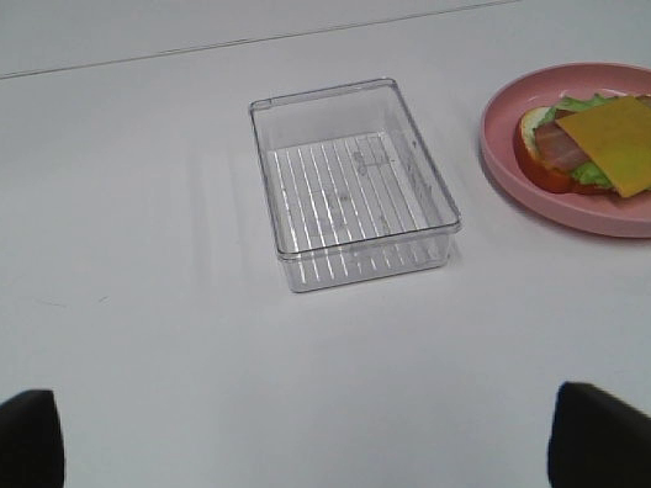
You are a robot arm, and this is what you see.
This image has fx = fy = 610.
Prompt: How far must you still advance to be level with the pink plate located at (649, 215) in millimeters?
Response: 352

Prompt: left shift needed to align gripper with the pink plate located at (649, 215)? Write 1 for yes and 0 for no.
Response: 0

